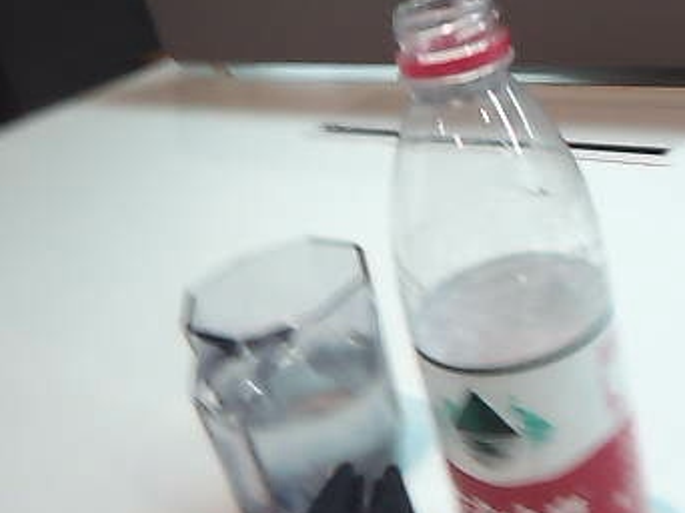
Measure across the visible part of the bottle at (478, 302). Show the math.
True span ≈ 5.8 cm
Opposite edges: (407, 315), (606, 279)
Span in pixels = √((606 - 407)² + (315 - 279)²) = 202 px
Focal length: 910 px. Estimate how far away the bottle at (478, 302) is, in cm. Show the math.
Depth = focal length · true span / span in pixels = 910 · 5.8 / 202 = 26.1 cm
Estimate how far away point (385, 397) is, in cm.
39.6
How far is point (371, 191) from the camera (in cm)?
72.8
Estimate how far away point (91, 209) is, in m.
0.84
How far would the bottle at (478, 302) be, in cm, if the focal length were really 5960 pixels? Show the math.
Depth = focal length · true span / span in pixels = 5960 · 5.8 / 202 = 171.1 cm
